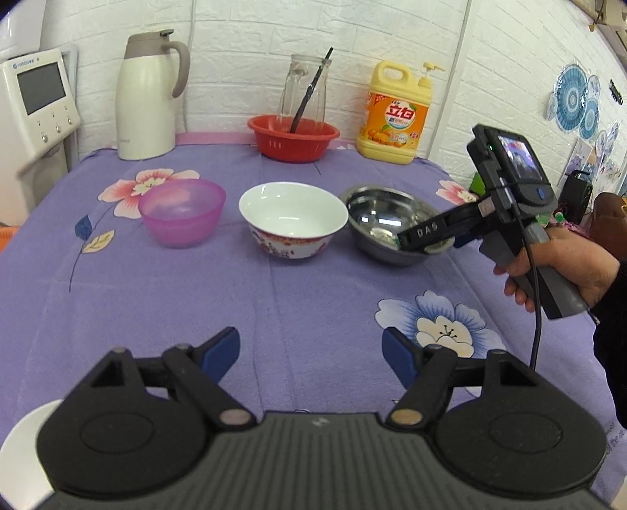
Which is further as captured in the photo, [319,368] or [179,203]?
[179,203]

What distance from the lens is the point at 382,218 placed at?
376mm

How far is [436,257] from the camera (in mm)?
366

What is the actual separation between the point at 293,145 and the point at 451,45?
0.549m

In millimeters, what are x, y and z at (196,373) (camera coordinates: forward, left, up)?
(76, 38, -33)

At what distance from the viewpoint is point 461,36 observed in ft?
1.815

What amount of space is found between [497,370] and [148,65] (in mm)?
608

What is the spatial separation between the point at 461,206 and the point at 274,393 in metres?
0.229

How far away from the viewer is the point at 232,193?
39.7 centimetres

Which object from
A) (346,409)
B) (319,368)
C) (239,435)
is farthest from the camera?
(319,368)

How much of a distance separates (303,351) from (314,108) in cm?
45.5

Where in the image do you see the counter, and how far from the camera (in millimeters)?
[314, 298], 270 millimeters

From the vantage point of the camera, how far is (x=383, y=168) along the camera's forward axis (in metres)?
0.601

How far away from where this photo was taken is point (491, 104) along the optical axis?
2.323ft

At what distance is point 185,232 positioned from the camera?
0.884 feet

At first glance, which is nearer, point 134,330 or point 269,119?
point 134,330

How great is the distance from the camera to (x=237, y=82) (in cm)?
54.3

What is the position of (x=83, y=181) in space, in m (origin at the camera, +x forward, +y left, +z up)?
(0.369, 0.419, 0.140)
